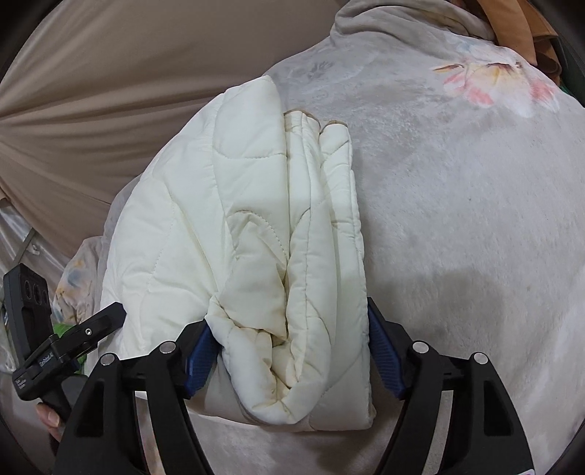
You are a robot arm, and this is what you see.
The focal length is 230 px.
Give me the difference in range between point (240, 72) and the blanket at (475, 219), the first being farther. Give it in m. Number only.
0.335
Tell me the distance between the camera and point (132, 259). Give it in m. Number only.
0.123
If you measured from the camera, would the garment at (256, 227) or point (188, 354) be closer?
point (188, 354)
what is distance of point (447, 282) to the camera
Give it in m. Number only.
0.093
distance from camera to point (261, 161)? Give it in m. Number only.
0.108
please estimate depth for point (158, 297)
Give it in m. Number only.
0.105
Find the depth of point (321, 224). Give it in m. Number only.
0.098
Taking depth into account, what's the distance between the blanket at (475, 219) and the garment at (256, 227)? Give it in m. Number only.
0.120
